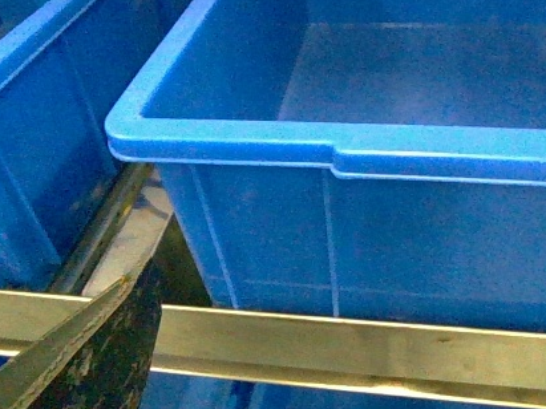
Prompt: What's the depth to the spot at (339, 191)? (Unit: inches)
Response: The range from the camera to the spot at (339, 191) is 10.2 in.

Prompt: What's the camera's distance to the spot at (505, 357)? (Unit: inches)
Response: The spot at (505, 357) appears at a camera distance of 12.5 in.

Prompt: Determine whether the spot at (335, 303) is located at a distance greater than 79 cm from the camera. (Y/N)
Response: N

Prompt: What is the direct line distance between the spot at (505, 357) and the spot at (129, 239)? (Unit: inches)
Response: The spot at (505, 357) and the spot at (129, 239) sit about 11.1 in from each other.

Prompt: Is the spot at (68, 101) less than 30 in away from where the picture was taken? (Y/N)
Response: Y

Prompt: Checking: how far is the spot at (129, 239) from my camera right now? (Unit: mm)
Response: From where the picture was taken, the spot at (129, 239) is about 424 mm away.

